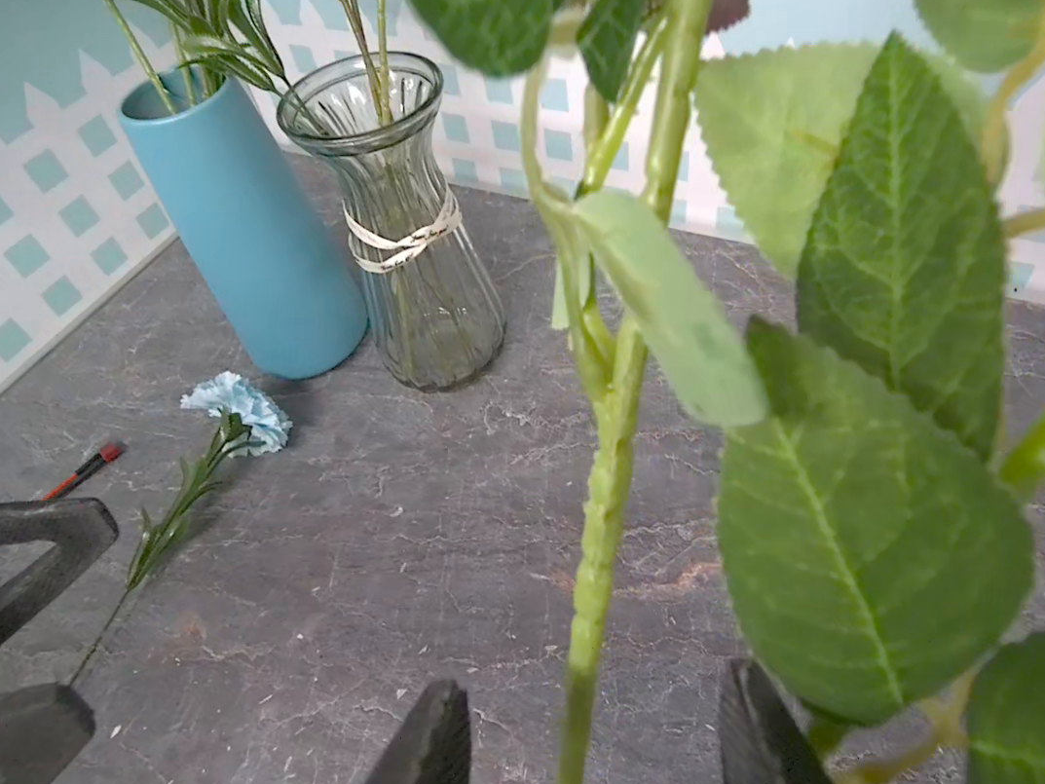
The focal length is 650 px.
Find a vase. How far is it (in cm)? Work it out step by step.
Position in the image: (259, 240)
Opposite edges: (190, 254), (300, 188)
Apparent size = √((300 − 190)² + (254 − 188)²) = 128 px
True size ≈ 8.5 cm
Depth = focal length × true size ÷ apparent size = 650 × 8.5 ÷ 128 = 43.2 cm
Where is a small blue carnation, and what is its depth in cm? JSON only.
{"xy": [226, 393], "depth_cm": 46.6}
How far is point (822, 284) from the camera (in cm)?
8.4
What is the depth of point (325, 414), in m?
0.520
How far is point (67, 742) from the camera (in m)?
0.146
